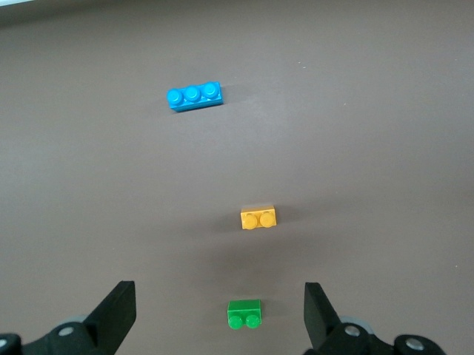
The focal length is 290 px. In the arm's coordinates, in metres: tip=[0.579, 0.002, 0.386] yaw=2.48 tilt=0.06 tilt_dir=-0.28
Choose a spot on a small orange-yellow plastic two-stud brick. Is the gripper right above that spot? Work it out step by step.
Small orange-yellow plastic two-stud brick: at (259, 217)
Where the gripper would land: (245, 190)
Gap right in the picture ≈ 0.027 m
Gap up in the picture ≈ -0.045 m
Picture right, in the arm's axes = (cos(yaw), sin(yaw)) = (cos(2.48), sin(2.48)) = (-0.789, 0.614)
Picture up, in the arm's axes = (-sin(yaw), cos(yaw)) = (-0.614, -0.789)
Move = gap right × picture right + gap up × picture up = 0.027 × (-0.789, 0.614) + (-0.045) × (-0.614, -0.789) = (0.006, 0.052) m
Target = tip + move = (0.579, 0.002) + (0.006, 0.052) = (0.585, 0.054) m
Length of the move = √(0.006² + 0.052²) = 0.052 m
Lined up (within 0.02 m)? 0.052 ≥ 0.02, so no
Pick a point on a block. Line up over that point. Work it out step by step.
Block: at (193, 96)
Where the gripper would land: (245, 190)
Gap right in the picture ≈ -0.085 m
Gap up in the picture ≈ 0.172 m
Picture right, in the arm's axes = (cos(yaw), sin(yaw)) = (cos(2.48), sin(2.48)) = (-0.789, 0.614)
Picture up, in the arm's axes = (-sin(yaw), cos(yaw)) = (-0.614, -0.789)
Move = gap right × picture right + gap up × picture up = -0.085 × (-0.789, 0.614) + 0.172 × (-0.614, -0.789) = (-0.039, -0.188) m
Target = tip + move = (0.579, 0.002) + (-0.039, -0.188) = (0.540, -0.186) m
Length of the move = √((-0.039)² + (-0.188)²) = 0.192 m
Already lined up (within 0.02 m)? 0.192 ≥ 0.02, so no
